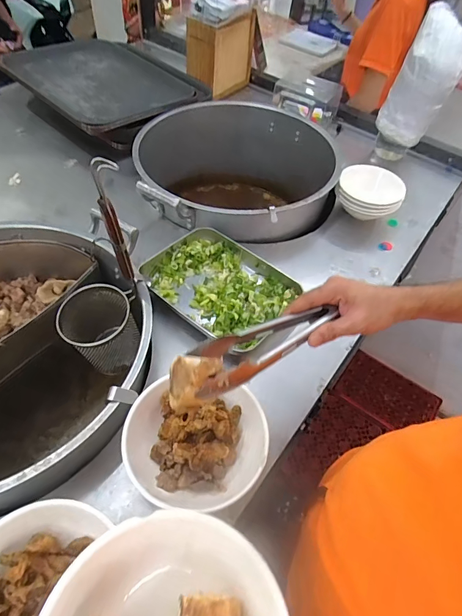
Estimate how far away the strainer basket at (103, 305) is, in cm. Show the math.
Edge pixels: (92, 159), (113, 377)
Physical size: about 34.6 cm
Size in pixels = sqrt((113 - 92)^2 + (377 - 159)^2) = 219 px
Focal length: about 380 px
Distance from the camera = focal length * physical size / size in pixels = 380 * 34.6 / 219 = 60.0 cm
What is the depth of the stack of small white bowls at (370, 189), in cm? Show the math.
Edge pixels: (335, 192), (406, 192)
Physical size: about 15.8 cm
Size in pixels = 406 - 335 = 71 px
Distance from the camera = focal length * physical size / size in pixels = 380 * 15.8 / 71 = 84.6 cm
